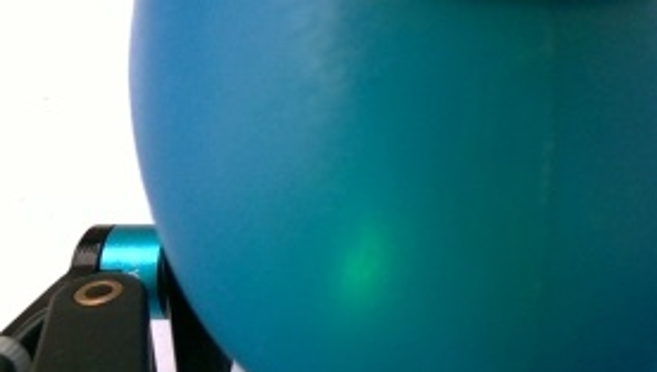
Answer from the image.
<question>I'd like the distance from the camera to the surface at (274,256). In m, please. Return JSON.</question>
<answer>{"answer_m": 0.061}</answer>
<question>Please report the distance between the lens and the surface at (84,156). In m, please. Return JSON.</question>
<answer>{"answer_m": 0.282}</answer>
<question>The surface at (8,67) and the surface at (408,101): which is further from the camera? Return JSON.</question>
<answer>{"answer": "surface at (8,67)"}</answer>
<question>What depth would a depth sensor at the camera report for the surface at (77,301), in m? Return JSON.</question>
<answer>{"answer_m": 0.079}</answer>
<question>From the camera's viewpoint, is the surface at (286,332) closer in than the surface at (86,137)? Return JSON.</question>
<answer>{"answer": true}</answer>
